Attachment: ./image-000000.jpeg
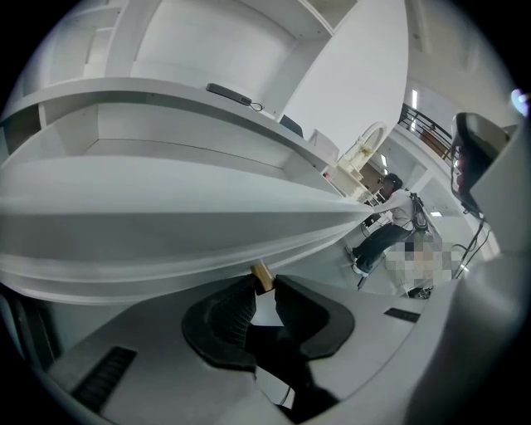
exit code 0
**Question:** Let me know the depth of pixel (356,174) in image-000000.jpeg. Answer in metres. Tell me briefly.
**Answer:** The camera depth at pixel (356,174) in image-000000.jpeg is 1.501 meters.

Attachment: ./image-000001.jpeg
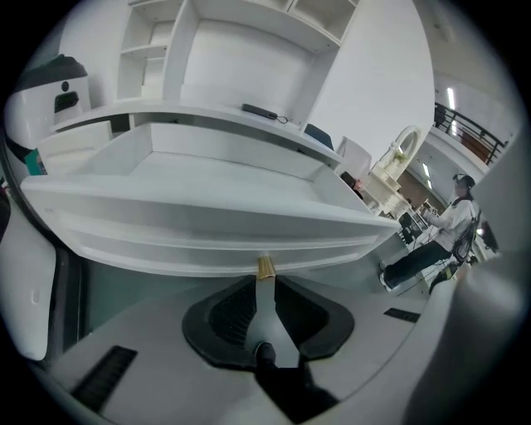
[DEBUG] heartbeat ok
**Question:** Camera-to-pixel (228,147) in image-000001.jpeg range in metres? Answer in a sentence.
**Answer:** The camera is separated from pixel (228,147) in image-000001.jpeg by 0.304 meters.

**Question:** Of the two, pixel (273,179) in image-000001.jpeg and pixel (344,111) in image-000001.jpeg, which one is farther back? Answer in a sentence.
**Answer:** Given pixel (273,179) in image-000001.jpeg and pixel (344,111) in image-000001.jpeg, the farther one from the lens is pixel (344,111) in image-000001.jpeg.

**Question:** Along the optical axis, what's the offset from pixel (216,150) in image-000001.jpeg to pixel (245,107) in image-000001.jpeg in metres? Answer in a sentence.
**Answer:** Behind pixel (216,150) in image-000001.jpeg, at a greater camera distance, sits pixel (245,107) in image-000001.jpeg, by 0.129 meters.

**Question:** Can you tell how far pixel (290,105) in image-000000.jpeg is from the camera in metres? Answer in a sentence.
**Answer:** The camera is separated from pixel (290,105) in image-000000.jpeg by 0.665 meters.

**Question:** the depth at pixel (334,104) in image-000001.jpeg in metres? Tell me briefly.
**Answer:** Pixel (334,104) in image-000001.jpeg is at a depth of 0.665 meters.

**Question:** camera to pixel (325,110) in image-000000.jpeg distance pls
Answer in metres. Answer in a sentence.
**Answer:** Pixel (325,110) in image-000000.jpeg appears at a camera distance of 0.763 meters.

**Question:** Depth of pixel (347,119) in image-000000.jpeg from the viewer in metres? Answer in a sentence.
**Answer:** The camera sees pixel (347,119) in image-000000.jpeg at a depth of 0.897 meters.

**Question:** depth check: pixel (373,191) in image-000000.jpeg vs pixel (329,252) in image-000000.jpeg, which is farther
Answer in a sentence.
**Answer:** Comparing pixel (373,191) in image-000000.jpeg with pixel (329,252) in image-000000.jpeg, the object at greater depth is pixel (373,191) in image-000000.jpeg.

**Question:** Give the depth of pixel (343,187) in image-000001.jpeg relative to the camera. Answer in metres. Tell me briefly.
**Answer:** Pixel (343,187) in image-000001.jpeg sits 0.324 meters from the camera.

